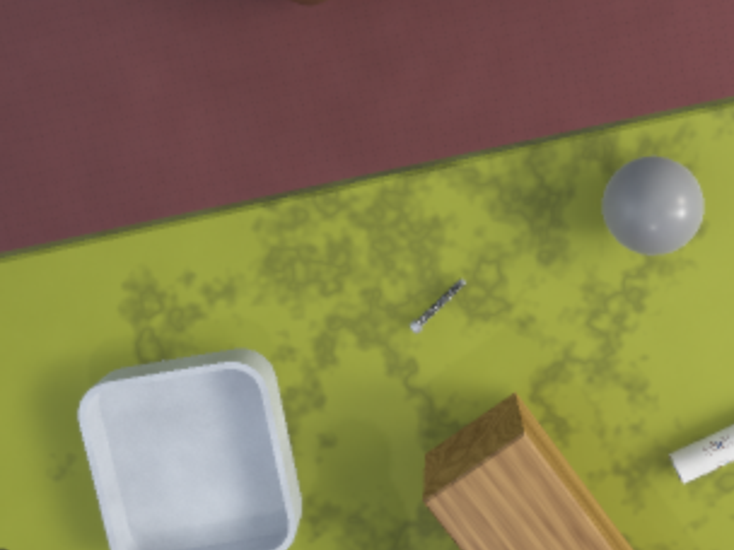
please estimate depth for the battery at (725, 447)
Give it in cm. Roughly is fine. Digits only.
40

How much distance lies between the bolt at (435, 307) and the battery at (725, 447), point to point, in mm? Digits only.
148

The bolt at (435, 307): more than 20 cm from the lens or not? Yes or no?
Yes

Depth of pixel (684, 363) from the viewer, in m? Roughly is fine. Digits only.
0.40

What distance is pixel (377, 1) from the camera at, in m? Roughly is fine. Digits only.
1.17

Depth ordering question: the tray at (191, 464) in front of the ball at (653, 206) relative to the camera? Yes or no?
No

